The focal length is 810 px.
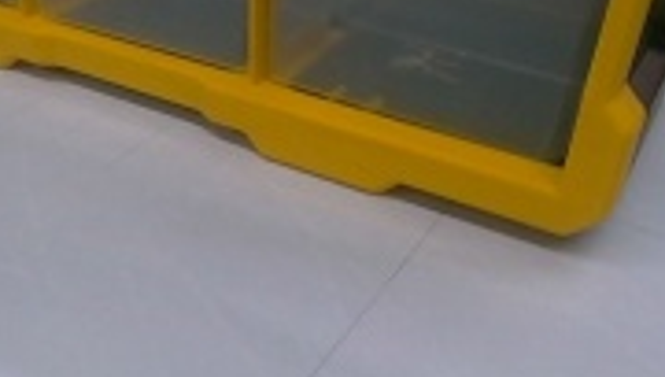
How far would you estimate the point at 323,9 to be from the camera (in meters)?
0.284

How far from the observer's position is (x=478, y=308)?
0.811 ft

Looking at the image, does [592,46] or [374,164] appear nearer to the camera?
[592,46]

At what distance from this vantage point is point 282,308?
0.241 meters

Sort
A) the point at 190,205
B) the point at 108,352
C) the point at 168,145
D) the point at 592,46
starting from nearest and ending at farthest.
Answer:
the point at 108,352, the point at 592,46, the point at 190,205, the point at 168,145

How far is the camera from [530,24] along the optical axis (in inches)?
9.90

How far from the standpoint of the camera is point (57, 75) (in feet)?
1.188

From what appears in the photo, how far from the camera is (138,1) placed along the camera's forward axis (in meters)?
0.323

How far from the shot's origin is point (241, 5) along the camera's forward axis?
0.298 meters

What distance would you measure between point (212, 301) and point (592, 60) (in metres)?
0.131

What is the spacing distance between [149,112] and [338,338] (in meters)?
0.152

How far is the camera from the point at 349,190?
11.70 inches

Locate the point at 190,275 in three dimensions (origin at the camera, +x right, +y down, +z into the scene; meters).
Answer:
(-0.045, 0.028, 0.252)

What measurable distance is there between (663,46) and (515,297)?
94mm

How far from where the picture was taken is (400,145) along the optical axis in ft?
0.914

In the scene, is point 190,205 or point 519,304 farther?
point 190,205

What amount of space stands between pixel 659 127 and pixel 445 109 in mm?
124

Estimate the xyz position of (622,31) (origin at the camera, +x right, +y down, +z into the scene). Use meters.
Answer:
(0.079, -0.042, 0.230)

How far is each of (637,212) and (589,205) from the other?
0.167 ft

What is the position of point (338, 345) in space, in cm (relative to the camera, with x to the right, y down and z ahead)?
(0.1, 4.5, 23.0)

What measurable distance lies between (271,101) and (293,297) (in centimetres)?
8.5

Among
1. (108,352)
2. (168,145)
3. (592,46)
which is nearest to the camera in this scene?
(108,352)

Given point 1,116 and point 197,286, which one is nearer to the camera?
point 197,286
